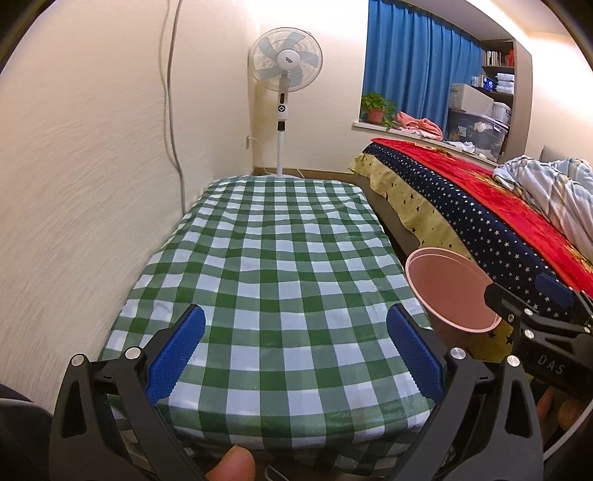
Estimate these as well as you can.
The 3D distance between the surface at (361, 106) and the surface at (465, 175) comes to 54.3 inches.
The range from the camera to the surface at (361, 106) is 64.3 inches.
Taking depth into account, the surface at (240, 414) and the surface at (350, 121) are 70.4 inches apart.
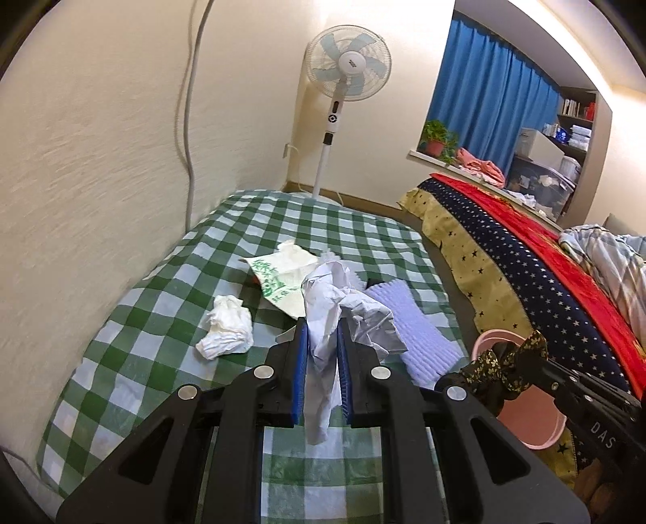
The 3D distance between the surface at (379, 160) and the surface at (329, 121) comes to 18.2 inches.
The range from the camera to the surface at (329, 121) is 46.5 inches.
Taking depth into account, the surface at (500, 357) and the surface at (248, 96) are 25.7 inches apart.
